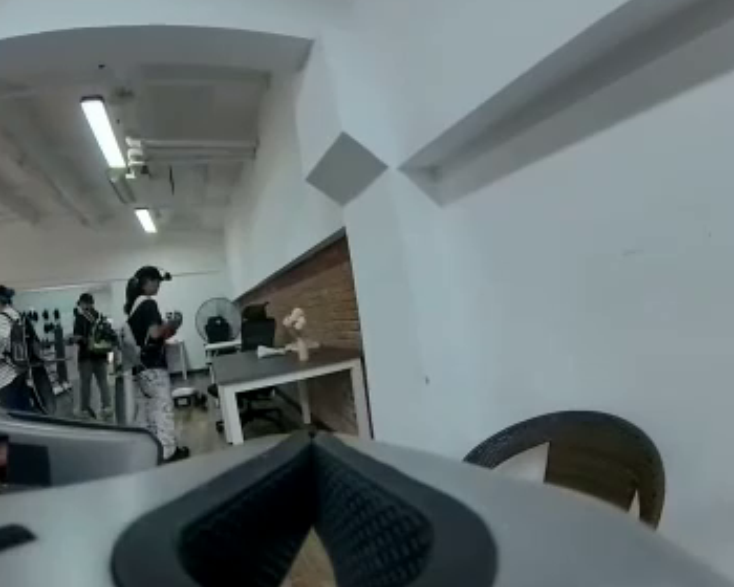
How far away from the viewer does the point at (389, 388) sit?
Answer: 1238 millimeters
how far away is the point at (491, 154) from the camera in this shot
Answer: 909 millimeters
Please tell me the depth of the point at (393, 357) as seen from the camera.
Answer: 1186 millimeters
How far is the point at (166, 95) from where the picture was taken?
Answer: 2180 millimeters
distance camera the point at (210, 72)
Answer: 2023 millimeters
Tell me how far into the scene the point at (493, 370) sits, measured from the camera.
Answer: 1008 millimeters
